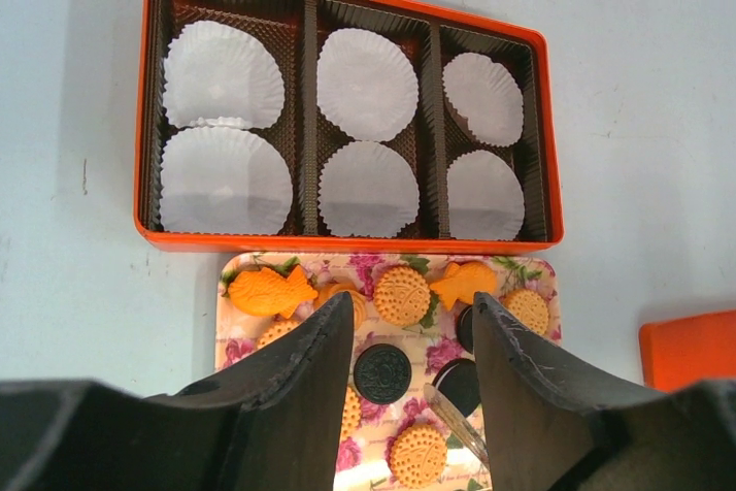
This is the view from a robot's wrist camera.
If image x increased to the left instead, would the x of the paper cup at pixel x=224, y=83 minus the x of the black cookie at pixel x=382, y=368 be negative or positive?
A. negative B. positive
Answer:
B. positive
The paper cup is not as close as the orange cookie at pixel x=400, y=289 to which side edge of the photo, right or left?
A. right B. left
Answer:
A. right
